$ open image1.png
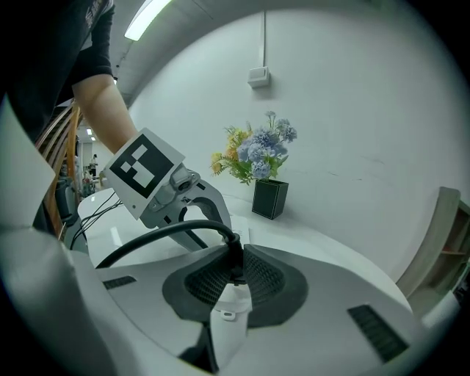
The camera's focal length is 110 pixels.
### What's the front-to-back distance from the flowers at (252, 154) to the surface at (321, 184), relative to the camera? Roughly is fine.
~13 centimeters

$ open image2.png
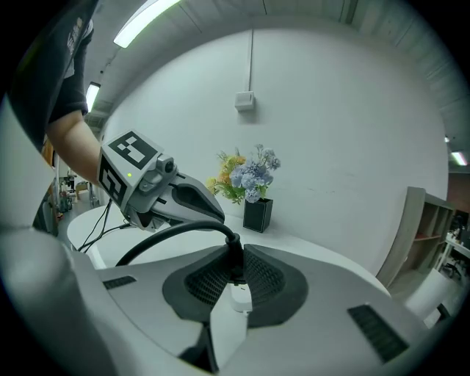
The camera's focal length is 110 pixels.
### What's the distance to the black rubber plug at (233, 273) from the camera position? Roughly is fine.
~11 centimeters

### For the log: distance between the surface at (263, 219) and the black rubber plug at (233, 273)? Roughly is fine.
~32 centimeters

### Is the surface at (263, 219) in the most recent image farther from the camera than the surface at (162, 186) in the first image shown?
Yes

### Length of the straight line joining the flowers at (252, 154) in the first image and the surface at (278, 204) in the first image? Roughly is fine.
~20 centimeters

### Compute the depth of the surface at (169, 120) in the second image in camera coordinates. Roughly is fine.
~67 centimeters

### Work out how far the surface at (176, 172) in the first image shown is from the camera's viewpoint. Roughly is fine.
~13 centimeters

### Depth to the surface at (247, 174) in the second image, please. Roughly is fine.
~30 centimeters

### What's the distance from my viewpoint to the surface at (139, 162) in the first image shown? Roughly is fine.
~10 centimeters

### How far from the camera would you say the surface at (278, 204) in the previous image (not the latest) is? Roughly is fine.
~36 centimeters

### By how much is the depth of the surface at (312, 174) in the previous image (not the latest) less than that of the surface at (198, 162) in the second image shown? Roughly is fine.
24 centimeters

